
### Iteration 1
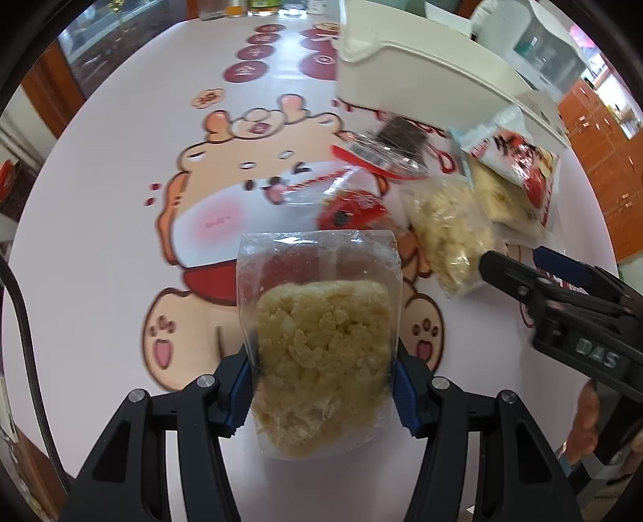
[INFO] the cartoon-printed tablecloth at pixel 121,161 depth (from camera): 6 inches.
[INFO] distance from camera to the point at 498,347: 6 inches.
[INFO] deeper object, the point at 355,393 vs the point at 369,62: The point at 369,62.

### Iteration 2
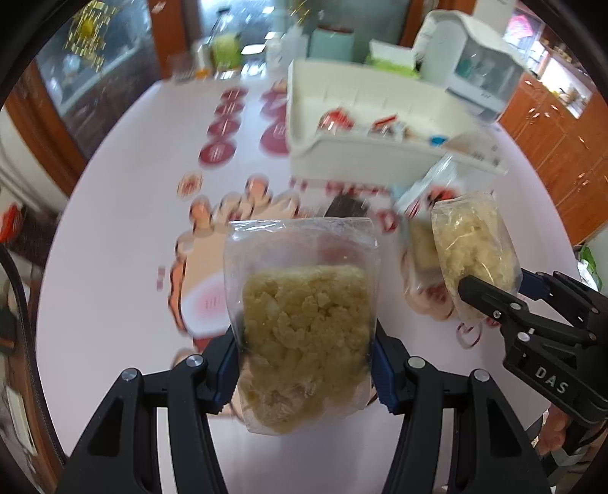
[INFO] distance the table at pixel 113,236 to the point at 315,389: 12 inches.

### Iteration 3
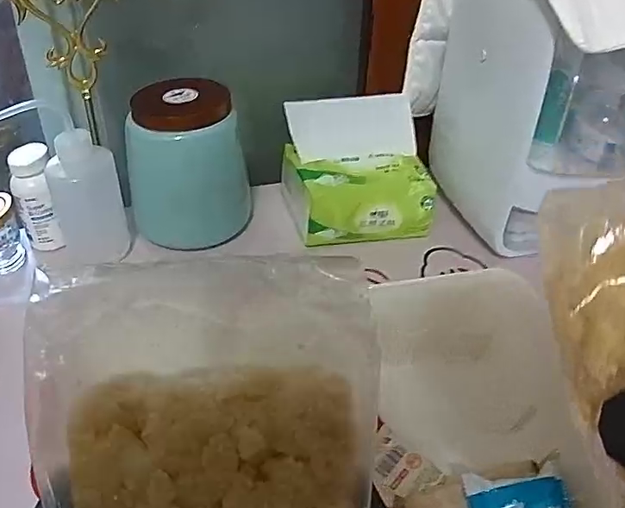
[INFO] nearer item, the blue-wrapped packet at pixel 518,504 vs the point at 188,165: The blue-wrapped packet at pixel 518,504.
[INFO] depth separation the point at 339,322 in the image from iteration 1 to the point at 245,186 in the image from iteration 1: 3 inches.
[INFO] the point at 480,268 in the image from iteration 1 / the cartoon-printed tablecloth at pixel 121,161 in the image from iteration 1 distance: 12 inches.
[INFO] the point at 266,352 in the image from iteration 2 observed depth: 4 inches.
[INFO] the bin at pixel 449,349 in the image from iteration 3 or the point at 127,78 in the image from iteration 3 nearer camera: The bin at pixel 449,349 in the image from iteration 3.
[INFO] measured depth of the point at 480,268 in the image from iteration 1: 5 inches.
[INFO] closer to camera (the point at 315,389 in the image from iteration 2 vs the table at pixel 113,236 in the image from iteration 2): The point at 315,389 in the image from iteration 2.
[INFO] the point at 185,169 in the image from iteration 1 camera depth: 6 inches.
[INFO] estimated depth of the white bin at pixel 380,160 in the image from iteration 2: 9 inches.
